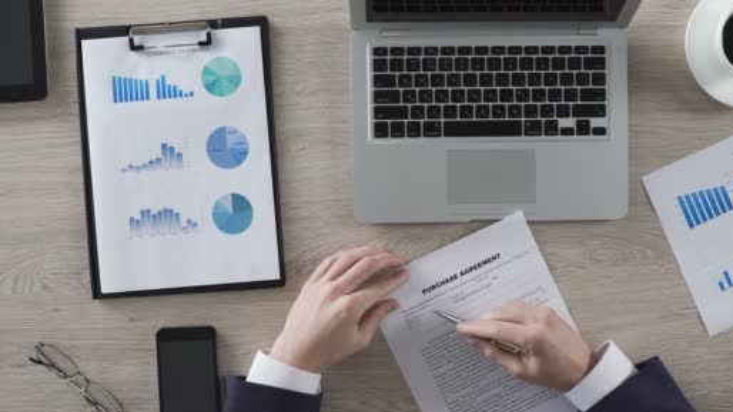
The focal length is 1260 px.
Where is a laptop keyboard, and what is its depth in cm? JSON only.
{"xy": [488, 90], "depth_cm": 146.2}
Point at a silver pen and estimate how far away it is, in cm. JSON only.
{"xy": [492, 341], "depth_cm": 144.9}
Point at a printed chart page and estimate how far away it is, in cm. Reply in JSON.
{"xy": [181, 164], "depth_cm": 147.6}
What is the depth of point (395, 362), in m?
1.49
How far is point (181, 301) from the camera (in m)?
1.49
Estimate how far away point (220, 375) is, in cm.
148.6
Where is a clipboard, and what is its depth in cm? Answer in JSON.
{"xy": [170, 156], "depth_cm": 147.6}
